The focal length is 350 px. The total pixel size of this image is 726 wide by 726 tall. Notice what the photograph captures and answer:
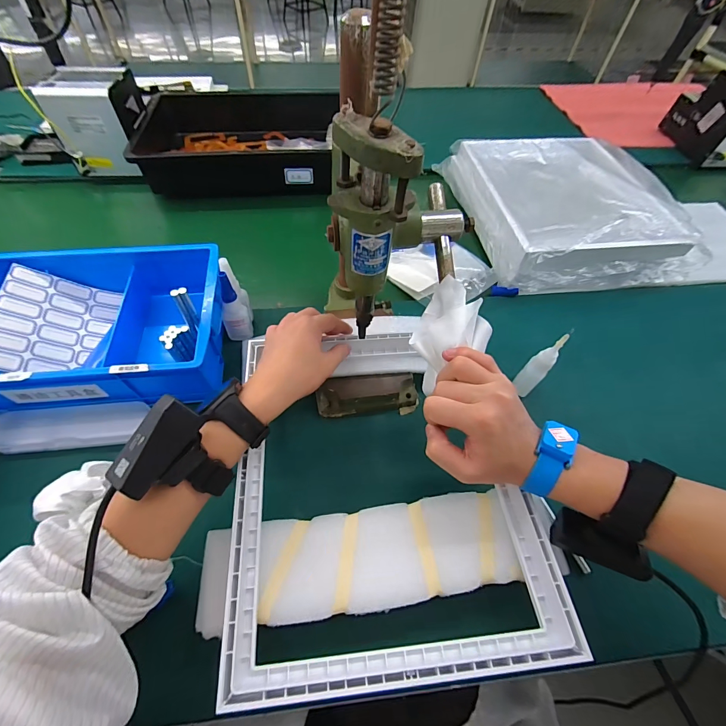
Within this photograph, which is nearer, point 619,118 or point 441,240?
point 441,240

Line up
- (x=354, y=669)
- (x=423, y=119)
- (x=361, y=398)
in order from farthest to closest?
(x=423, y=119)
(x=361, y=398)
(x=354, y=669)

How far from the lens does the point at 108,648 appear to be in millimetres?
219

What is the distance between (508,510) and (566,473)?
7.4 cm

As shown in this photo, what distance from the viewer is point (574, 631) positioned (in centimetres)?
27.3

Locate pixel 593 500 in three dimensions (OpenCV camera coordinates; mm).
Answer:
(182, 109, 280)

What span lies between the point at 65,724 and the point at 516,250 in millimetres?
622

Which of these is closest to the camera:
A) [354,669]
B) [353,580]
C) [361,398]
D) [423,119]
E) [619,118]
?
[354,669]

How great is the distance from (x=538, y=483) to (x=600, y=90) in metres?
1.152

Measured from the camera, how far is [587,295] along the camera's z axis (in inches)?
22.12

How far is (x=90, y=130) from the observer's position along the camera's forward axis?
609 mm

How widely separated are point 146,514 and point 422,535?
23.6cm

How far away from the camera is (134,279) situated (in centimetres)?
46.0

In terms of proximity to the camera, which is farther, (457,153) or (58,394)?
(457,153)

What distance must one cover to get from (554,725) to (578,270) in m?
0.624

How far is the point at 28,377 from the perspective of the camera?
0.347 m

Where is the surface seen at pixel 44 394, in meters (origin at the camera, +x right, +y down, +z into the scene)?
(-0.356, 0.036, 0.377)

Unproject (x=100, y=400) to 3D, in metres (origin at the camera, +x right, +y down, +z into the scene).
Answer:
(-0.305, 0.045, 0.395)

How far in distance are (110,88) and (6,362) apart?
0.500 m

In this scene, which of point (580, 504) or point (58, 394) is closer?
point (580, 504)

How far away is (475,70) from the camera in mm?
2104

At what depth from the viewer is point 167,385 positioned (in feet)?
1.296

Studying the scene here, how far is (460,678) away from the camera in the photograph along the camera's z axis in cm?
25.3
